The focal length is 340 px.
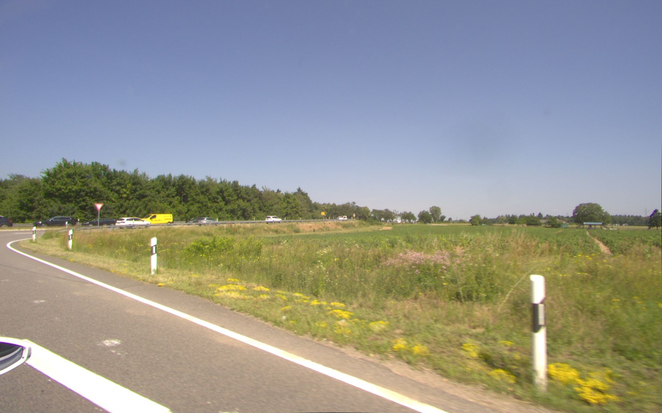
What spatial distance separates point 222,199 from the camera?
77540 millimetres

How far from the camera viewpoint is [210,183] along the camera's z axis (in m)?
76.3

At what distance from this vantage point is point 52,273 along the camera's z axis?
8.85m

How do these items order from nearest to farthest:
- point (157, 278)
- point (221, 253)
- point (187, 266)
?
point (157, 278) < point (187, 266) < point (221, 253)

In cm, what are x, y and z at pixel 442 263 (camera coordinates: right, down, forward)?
(279, 122, 849)

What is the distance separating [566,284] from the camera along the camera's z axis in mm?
6476

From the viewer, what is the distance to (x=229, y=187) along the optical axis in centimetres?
7963

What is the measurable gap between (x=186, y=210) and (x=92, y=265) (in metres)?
61.6

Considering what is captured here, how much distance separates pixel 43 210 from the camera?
171 ft

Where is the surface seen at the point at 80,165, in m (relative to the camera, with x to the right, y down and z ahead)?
(-40.76, -7.46, 54.95)

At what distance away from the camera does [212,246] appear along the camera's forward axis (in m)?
13.7

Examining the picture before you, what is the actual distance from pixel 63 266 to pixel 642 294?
14.1 metres

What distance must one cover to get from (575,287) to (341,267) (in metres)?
5.68

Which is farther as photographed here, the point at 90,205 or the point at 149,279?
the point at 90,205

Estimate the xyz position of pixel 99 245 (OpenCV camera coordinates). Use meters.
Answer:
(-13.82, 1.87, 20.18)

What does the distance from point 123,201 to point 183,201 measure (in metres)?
13.7

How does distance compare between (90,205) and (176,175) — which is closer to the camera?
(90,205)

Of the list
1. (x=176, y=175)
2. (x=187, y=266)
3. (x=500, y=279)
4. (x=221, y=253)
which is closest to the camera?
(x=500, y=279)

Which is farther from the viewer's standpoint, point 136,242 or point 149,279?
point 136,242

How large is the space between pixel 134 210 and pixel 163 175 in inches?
464

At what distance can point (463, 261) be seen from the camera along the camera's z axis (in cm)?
796

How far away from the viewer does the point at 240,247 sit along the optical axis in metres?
13.6

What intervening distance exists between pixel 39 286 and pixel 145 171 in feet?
222
